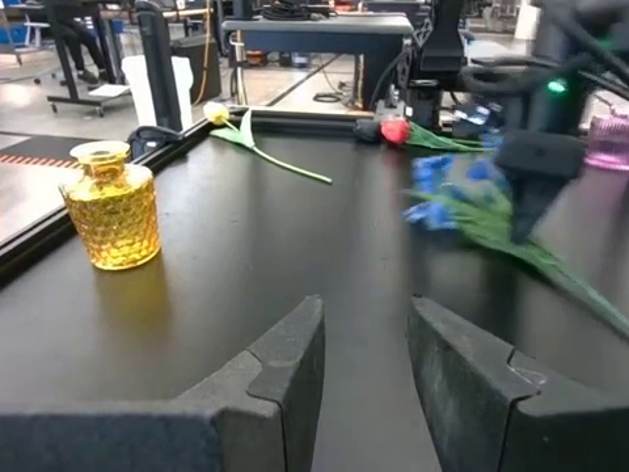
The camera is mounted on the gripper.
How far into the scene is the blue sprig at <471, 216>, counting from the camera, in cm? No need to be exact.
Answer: 41 cm
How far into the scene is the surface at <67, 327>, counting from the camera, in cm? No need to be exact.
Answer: 32 cm
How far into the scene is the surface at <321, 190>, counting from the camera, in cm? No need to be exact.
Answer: 53 cm
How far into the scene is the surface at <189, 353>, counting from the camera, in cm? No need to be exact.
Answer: 30 cm
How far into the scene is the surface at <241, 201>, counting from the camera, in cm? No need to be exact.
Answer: 50 cm
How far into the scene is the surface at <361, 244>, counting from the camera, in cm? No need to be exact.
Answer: 42 cm
